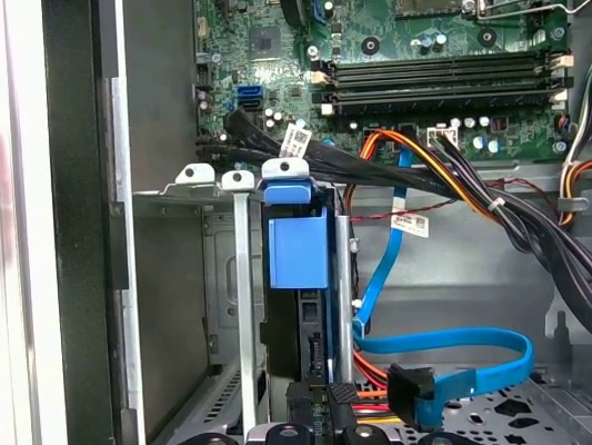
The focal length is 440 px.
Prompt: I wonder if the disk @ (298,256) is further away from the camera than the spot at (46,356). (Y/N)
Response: N

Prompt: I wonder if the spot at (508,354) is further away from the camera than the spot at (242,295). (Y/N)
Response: Y

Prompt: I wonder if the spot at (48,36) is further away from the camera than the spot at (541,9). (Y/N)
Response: N

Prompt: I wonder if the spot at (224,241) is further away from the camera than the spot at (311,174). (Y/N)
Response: Y

